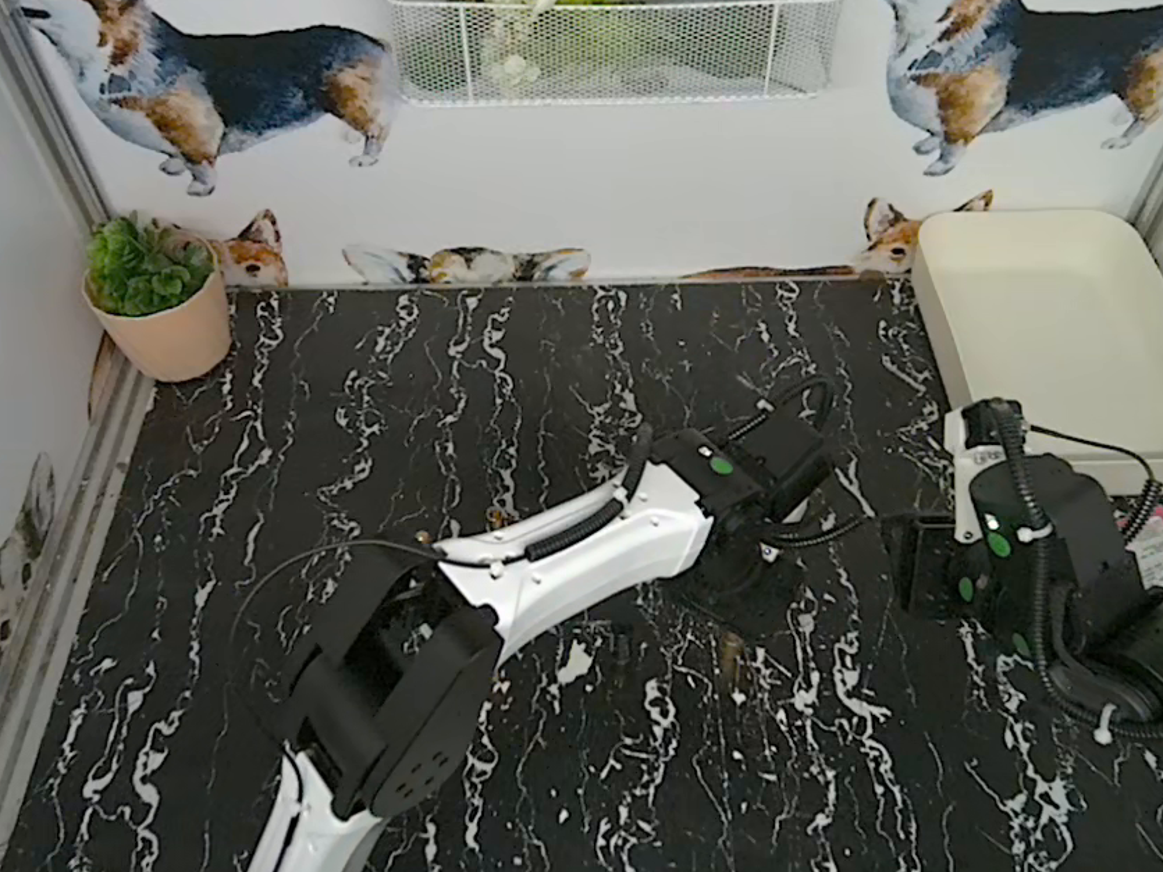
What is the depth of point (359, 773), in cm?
52.4
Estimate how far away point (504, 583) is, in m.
0.544
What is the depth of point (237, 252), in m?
1.234
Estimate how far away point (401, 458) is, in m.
1.086
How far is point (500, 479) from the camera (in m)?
1.066
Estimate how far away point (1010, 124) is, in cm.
112.3
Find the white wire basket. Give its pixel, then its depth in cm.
(750, 9), 85.5 cm
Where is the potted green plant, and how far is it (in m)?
(153, 285), 1.047 m
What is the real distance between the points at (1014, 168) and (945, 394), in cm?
27.1
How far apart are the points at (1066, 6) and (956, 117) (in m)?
0.149
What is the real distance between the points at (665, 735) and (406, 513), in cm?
33.9
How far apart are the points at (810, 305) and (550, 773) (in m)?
0.622
